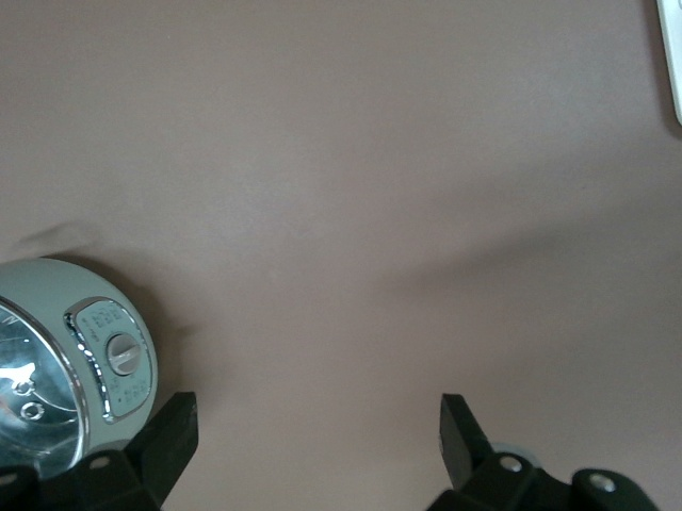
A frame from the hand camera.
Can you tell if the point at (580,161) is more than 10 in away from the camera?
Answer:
Yes.
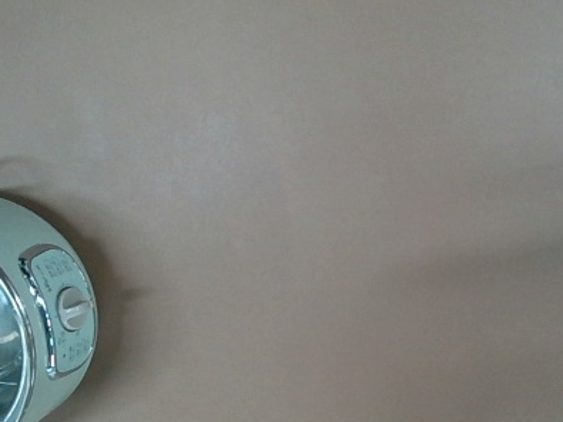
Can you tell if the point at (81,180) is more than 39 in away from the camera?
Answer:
No.
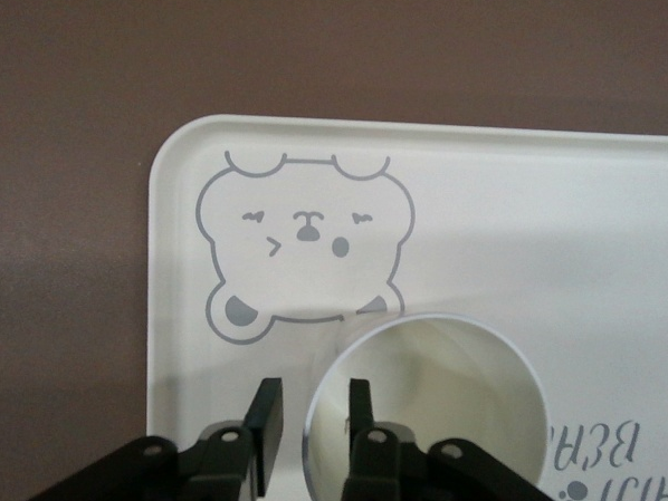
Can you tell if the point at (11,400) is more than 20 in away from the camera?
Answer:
No.
